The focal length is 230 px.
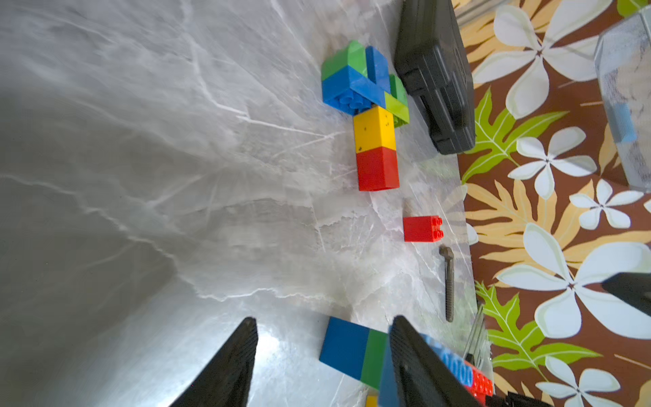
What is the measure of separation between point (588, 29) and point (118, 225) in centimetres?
81.8

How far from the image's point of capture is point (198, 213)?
125 millimetres

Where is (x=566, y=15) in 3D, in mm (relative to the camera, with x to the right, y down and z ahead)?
(525, -377, 493)

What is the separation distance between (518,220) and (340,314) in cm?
61.0

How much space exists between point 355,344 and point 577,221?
25.29 inches

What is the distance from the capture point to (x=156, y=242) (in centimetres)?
11.0

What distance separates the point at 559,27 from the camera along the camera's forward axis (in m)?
0.501

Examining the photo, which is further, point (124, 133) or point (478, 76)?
point (478, 76)

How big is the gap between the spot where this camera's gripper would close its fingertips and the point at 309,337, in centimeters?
9.2

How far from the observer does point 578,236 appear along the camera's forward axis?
50.9cm

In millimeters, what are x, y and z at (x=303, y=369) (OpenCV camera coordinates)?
(-15, 115, 167)

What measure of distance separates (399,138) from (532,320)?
60.6 cm

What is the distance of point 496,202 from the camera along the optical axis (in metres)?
0.606

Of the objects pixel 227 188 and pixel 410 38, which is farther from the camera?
pixel 410 38

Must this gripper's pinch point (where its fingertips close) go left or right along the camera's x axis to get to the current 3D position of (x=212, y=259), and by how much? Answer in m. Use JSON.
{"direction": "left", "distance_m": 0.062}

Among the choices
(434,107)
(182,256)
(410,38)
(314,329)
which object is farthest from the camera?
(434,107)

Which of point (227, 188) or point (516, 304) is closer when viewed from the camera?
point (227, 188)

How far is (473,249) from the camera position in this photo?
65.7 cm

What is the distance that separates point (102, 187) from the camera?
3.85 inches

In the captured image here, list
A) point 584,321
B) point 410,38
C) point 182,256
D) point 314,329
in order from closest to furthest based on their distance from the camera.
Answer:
1. point 182,256
2. point 314,329
3. point 410,38
4. point 584,321

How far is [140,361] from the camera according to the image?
0.102m

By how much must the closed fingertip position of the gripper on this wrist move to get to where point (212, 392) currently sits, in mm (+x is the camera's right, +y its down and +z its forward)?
(-29, -4, -36)

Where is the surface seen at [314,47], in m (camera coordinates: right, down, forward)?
(-0.009, -0.134, 0.212)

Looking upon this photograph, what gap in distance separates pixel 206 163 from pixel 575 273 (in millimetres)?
768

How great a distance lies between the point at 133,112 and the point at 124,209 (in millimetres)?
43

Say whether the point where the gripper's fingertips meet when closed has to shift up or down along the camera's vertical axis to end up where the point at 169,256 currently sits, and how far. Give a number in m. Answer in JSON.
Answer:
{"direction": "up", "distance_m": 0.025}

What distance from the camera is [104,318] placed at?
9.5cm
